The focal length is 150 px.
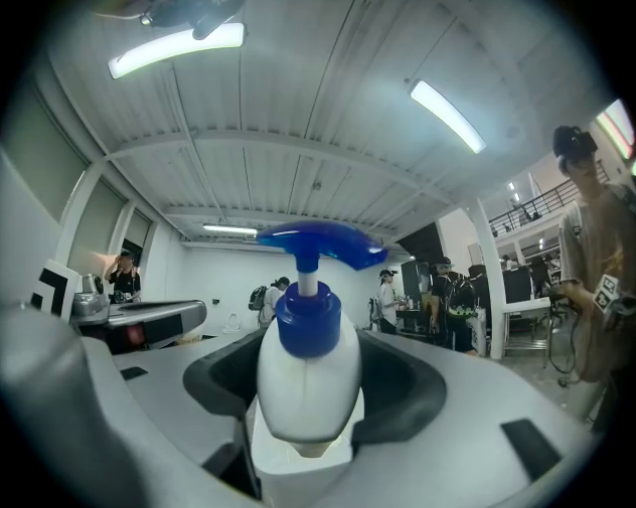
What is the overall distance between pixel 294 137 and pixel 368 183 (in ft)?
4.357

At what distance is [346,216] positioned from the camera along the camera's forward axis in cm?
318.7

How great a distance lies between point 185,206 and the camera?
95.03 inches

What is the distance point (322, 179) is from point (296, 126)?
35.46 inches

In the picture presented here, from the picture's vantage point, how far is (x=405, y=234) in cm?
348.5

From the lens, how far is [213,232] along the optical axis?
356.9cm

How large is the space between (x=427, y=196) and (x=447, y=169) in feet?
3.050

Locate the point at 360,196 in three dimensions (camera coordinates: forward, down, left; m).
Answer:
(2.539, -1.009, -0.753)

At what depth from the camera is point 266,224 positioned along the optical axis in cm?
343.5

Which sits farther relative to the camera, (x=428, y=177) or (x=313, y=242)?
(x=428, y=177)

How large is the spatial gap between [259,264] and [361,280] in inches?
125.16

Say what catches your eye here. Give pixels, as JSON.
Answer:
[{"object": "bottle", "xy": [307, 383]}]

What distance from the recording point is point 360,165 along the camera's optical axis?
5.370ft

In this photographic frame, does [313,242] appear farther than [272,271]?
No

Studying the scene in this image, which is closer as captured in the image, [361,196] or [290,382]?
[290,382]

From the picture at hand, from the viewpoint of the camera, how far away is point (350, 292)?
4.552 meters

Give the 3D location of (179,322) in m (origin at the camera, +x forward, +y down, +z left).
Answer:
(0.111, 0.067, 0.136)

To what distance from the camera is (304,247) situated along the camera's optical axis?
67mm
